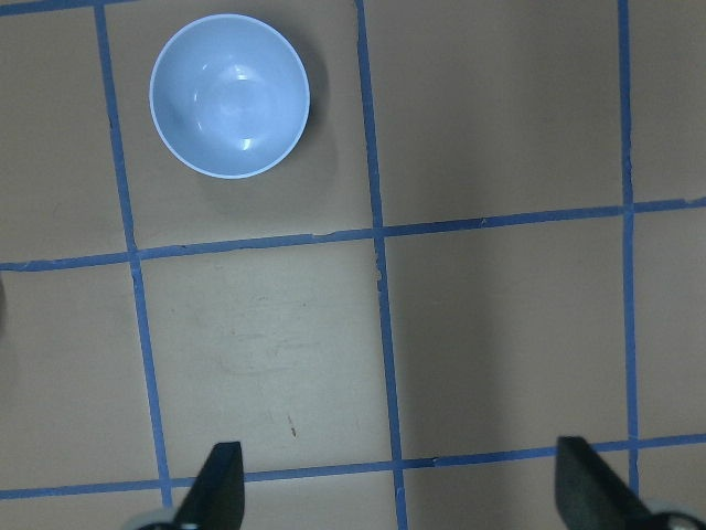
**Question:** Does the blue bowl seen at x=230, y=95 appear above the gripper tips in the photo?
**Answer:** yes

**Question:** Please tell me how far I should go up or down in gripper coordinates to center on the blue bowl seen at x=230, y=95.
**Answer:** up: 7.1 in

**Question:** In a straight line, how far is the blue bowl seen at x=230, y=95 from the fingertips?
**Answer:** 15.8 in

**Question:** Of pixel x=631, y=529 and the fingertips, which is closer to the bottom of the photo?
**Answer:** pixel x=631, y=529

